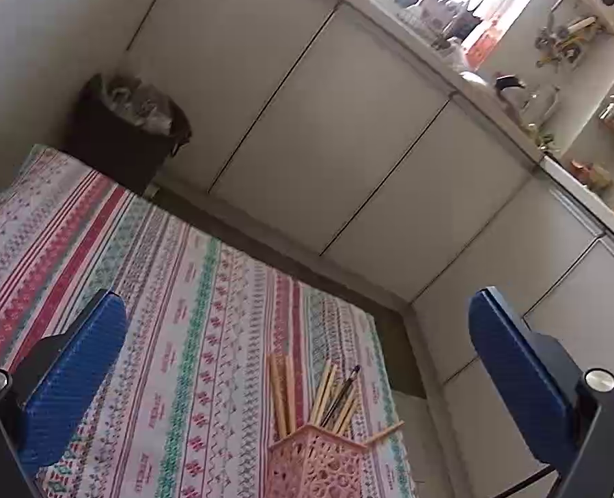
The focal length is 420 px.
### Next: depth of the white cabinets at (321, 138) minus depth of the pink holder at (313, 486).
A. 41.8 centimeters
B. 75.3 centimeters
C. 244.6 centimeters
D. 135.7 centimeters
B.

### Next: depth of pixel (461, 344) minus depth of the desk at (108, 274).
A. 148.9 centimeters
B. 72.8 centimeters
B.

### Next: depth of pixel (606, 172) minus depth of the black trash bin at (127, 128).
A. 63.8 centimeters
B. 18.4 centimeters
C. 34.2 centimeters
A.

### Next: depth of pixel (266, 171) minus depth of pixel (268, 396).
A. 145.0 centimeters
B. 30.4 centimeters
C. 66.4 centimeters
C.

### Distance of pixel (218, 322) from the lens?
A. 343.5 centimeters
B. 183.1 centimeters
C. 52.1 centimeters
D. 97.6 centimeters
C.

